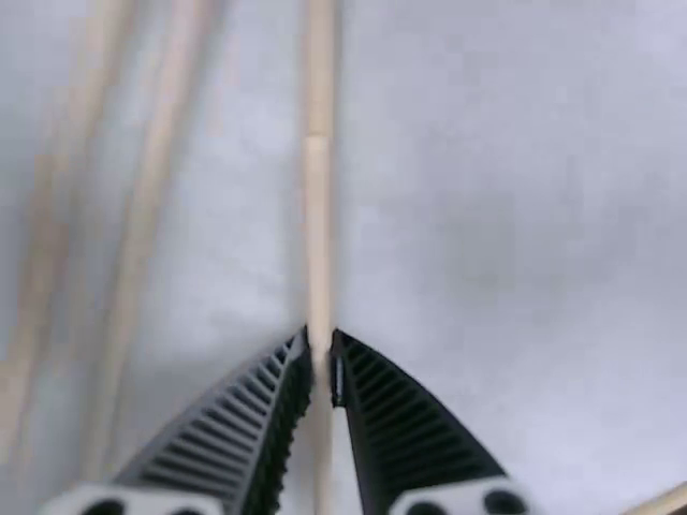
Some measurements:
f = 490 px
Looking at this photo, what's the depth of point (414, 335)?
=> Around 13.9 centimetres.
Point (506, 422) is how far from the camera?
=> 15.7 centimetres.
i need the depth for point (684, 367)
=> It's roughly 16.0 centimetres from the lens.
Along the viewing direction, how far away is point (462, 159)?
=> Roughly 11.9 centimetres.
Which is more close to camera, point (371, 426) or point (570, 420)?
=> Pretty sure it's point (371, 426).
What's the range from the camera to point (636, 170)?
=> Approximately 12.4 centimetres.
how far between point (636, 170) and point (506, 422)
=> I'd say 8.5 centimetres.
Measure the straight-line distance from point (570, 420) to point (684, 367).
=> About 4.1 centimetres, straight-line.
